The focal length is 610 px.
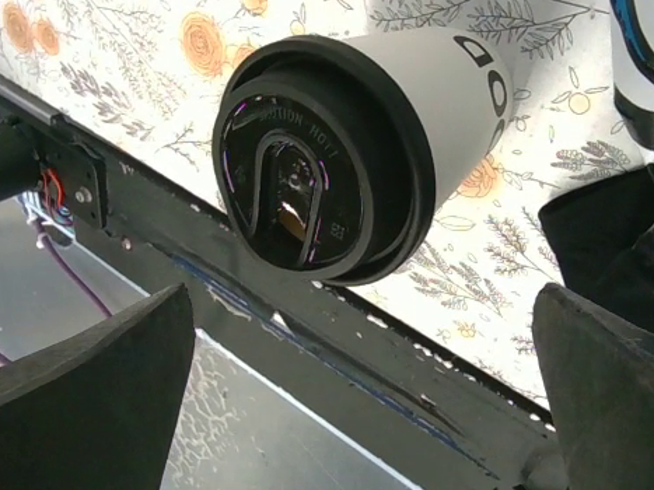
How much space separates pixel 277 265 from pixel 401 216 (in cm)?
5.0

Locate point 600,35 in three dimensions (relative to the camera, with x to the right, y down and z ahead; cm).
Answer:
(11.1, -8.5, 23.4)

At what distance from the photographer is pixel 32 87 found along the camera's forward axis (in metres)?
0.523

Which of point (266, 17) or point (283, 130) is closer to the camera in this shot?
point (283, 130)

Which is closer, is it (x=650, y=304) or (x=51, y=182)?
(x=650, y=304)

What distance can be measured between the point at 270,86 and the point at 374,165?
41 mm

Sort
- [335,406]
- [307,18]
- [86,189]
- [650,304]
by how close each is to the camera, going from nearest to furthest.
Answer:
[650,304] < [307,18] < [335,406] < [86,189]

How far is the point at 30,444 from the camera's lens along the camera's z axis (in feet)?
0.265

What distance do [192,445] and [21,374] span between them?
0.582m

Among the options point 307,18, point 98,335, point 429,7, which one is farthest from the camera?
point 307,18

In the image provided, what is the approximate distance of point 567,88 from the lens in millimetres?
251

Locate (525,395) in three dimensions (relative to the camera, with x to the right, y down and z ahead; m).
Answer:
(0.113, 0.085, 0.340)

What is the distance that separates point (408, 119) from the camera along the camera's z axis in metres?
0.180

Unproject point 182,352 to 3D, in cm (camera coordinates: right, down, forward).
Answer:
(-3.3, 2.5, 14.4)

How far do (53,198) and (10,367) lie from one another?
51.3 cm

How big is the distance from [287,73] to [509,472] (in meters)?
0.294

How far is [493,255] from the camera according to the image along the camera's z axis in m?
0.311

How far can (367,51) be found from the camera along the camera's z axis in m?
0.191

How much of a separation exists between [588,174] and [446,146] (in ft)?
0.338

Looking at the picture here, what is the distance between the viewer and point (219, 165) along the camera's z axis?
0.723 ft

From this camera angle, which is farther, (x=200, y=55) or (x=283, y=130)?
(x=200, y=55)

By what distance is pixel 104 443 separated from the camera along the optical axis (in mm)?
102

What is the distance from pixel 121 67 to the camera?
435 millimetres
